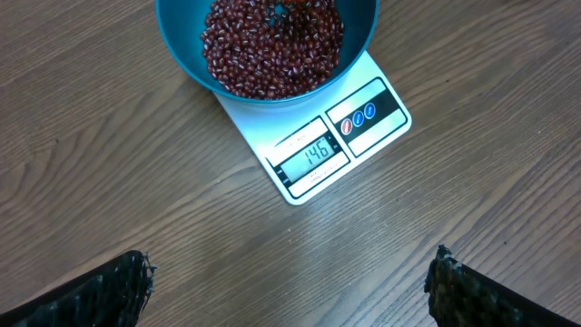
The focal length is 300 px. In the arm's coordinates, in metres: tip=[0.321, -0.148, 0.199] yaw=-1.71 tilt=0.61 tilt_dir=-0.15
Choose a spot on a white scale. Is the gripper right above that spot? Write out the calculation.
White scale: at (313, 137)
Where the gripper would land: (288, 229)
Error right in the picture ≈ 0.024 m
Error up in the picture ≈ 0.089 m
Picture right, in the arm's axes = (cos(yaw), sin(yaw)) = (cos(-1.71), sin(-1.71)) = (-0.139, -0.990)
Picture up, in the arm's axes = (-sin(yaw), cos(yaw)) = (0.990, -0.139)
Move = error right × picture right + error up × picture up = 0.024 × (-0.139, -0.990) + 0.089 × (0.990, -0.139) = (0.085, -0.036) m
Target = tip + move = (0.321, -0.148) + (0.085, -0.036) = (0.406, -0.184) m
Length of the move = √(0.085² + (-0.036)²) = 0.092 m
Lined up (within 0.02 m)? 0.092 ≥ 0.02, so no
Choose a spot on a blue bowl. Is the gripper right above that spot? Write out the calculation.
Blue bowl: at (182, 14)
Where the gripper would land: (288, 229)
Error right in the picture ≈ -0.090 m
Error up in the picture ≈ 0.181 m
Picture right, in the arm's axes = (cos(yaw), sin(yaw)) = (cos(-1.71), sin(-1.71)) = (-0.139, -0.990)
Picture up, in the arm's axes = (-sin(yaw), cos(yaw)) = (0.990, -0.139)
Move = error right × picture right + error up × picture up = -0.090 × (-0.139, -0.990) + 0.181 × (0.990, -0.139) = (0.192, 0.064) m
Target = tip + move = (0.321, -0.148) + (0.192, 0.064) = (0.513, -0.084) m
Length of the move = √(0.192² + 0.064²) = 0.202 m
Lined up (within 0.02 m)? 0.202 ≥ 0.02, so no
